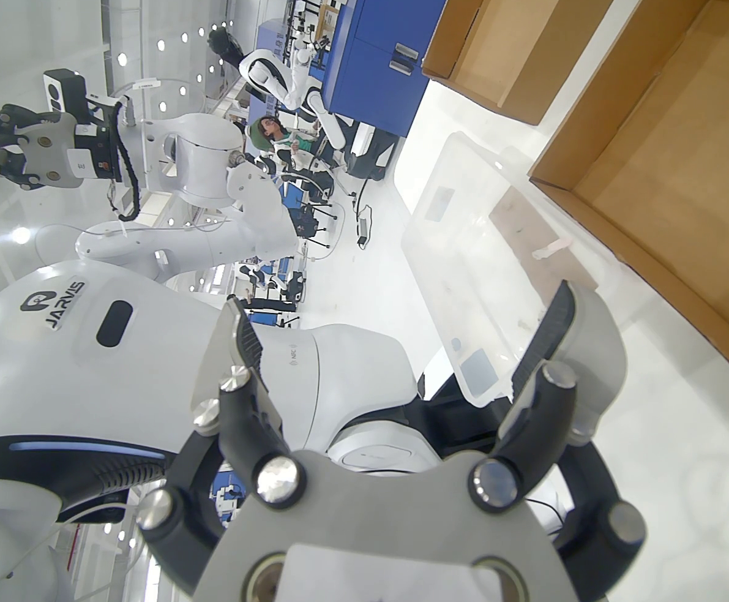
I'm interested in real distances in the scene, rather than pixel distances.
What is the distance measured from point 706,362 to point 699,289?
0.189 feet

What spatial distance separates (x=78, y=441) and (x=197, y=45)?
676.0cm

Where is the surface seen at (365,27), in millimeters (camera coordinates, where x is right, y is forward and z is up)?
(8, 1136, 1168)

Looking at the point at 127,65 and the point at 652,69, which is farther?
the point at 127,65

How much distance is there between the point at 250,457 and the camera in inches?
2.76

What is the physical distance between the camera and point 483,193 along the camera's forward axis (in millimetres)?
437

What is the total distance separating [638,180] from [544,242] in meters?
0.111

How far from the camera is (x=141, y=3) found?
3.319 meters

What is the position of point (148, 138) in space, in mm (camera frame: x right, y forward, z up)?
(-235, 310, 178)

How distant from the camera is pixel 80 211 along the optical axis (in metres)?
3.592

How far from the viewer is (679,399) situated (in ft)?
0.702

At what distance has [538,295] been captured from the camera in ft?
1.123

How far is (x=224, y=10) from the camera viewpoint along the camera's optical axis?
182.90 inches

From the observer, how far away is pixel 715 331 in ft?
0.558

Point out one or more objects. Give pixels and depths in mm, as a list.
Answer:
- white label (380, 585): 48 mm

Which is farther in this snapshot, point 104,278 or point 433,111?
point 433,111

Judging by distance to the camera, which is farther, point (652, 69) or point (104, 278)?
point (104, 278)

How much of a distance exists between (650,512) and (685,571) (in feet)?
0.152
